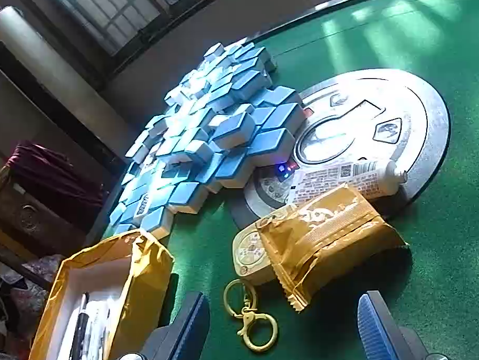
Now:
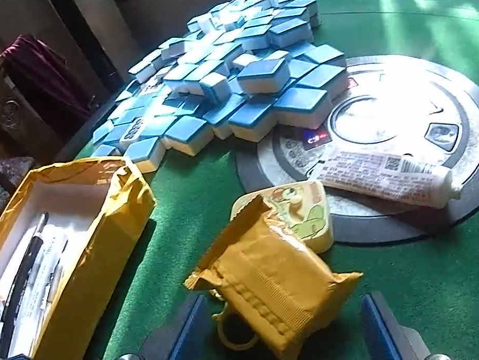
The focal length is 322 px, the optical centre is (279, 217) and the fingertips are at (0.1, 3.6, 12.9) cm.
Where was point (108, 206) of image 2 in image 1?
[134, 270]
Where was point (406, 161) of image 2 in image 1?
[357, 165]
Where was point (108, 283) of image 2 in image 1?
[148, 329]
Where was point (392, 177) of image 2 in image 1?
[348, 182]
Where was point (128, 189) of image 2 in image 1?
[148, 253]
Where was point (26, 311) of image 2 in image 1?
out of view
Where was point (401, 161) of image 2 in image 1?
[352, 166]
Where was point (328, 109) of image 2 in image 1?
[292, 142]
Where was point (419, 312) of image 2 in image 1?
[391, 282]
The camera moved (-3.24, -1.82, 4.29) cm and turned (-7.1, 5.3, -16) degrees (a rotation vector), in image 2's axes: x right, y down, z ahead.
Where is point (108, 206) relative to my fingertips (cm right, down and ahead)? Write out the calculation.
Match in image 1: (134, 270)
Lens distortion: too large to triangulate
Estimated depth ≈ 20.8 cm
Right of the camera ≈ -12.3 cm
Down from the camera ≈ -0.8 cm
Offset = (right, down, depth) − fingertips = (-12.3, -0.8, 20.8) − (0.1, 3.6, 12.9) = (-12.4, -4.4, 7.9) cm
Between the fingers? no
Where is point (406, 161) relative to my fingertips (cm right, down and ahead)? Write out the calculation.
Match in image 1: (357, 165)
Lens distortion: too large to triangulate
Estimated depth ≈ 19.2 cm
Right of the camera ≈ 8.1 cm
Down from the camera ≈ -3.6 cm
Offset = (right, down, depth) − fingertips = (8.1, -3.6, 19.2) − (0.1, 3.6, 12.9) = (8.0, -7.2, 6.3) cm
Between the fingers? no
